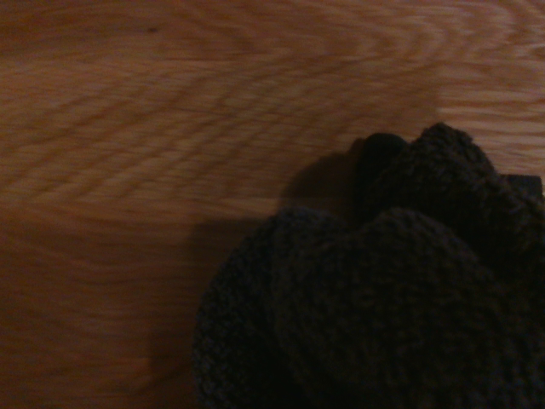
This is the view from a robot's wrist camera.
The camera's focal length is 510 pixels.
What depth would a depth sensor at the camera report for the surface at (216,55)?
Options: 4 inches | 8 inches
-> 8 inches
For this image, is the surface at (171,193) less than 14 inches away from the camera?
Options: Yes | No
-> Yes
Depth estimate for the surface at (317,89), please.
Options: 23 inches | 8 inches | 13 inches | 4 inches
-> 8 inches
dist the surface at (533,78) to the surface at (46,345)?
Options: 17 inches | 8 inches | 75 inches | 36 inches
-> 8 inches
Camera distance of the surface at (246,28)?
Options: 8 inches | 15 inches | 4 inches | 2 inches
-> 8 inches
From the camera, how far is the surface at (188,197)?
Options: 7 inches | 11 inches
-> 7 inches
